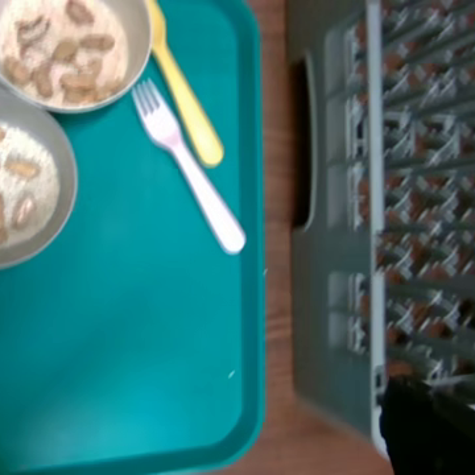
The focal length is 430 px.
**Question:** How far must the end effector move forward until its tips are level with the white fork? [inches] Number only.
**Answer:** 11.3

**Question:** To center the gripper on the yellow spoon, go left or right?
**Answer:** right

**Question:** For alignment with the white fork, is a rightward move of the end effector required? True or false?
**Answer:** False.

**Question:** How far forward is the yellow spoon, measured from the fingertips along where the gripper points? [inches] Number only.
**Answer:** 11.4

